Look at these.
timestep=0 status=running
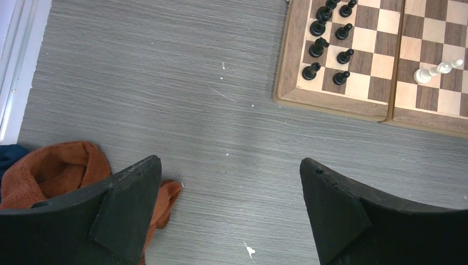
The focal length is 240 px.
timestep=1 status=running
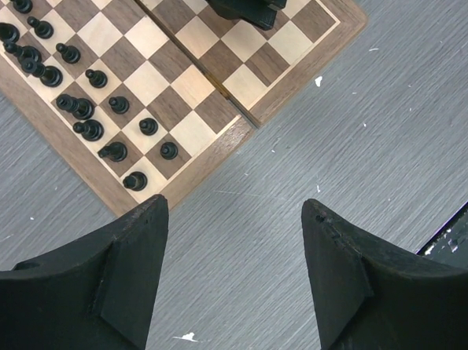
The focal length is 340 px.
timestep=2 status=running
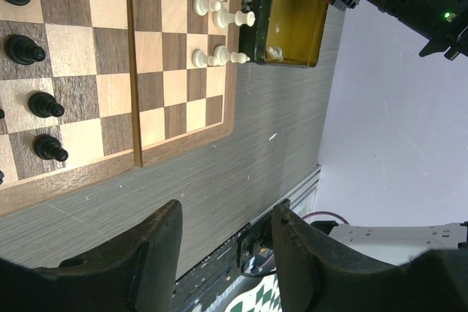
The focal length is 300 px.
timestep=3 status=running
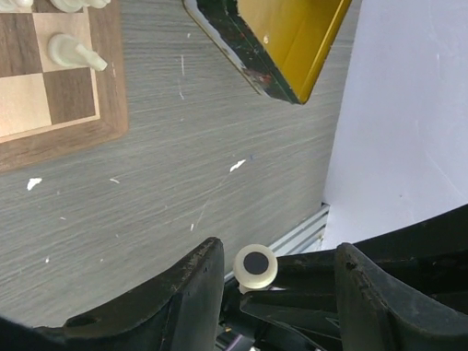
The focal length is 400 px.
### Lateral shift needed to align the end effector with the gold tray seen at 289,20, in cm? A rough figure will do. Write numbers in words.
Right one centimetre

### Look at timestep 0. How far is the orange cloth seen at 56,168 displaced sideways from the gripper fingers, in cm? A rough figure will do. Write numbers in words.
Left twenty centimetres

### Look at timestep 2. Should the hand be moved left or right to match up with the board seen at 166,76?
Left

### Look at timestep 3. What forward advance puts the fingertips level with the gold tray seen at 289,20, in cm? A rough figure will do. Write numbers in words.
Thirty-six centimetres

